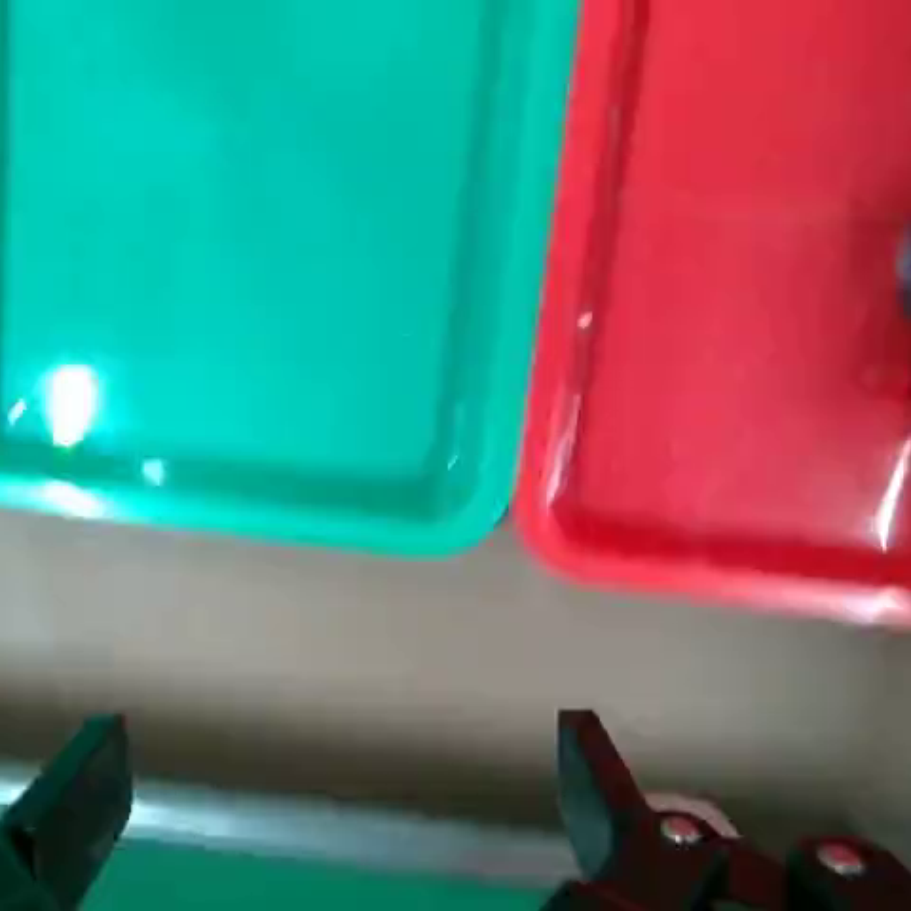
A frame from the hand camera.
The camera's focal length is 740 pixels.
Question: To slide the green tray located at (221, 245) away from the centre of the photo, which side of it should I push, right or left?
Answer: right

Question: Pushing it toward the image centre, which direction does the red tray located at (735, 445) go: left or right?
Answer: left

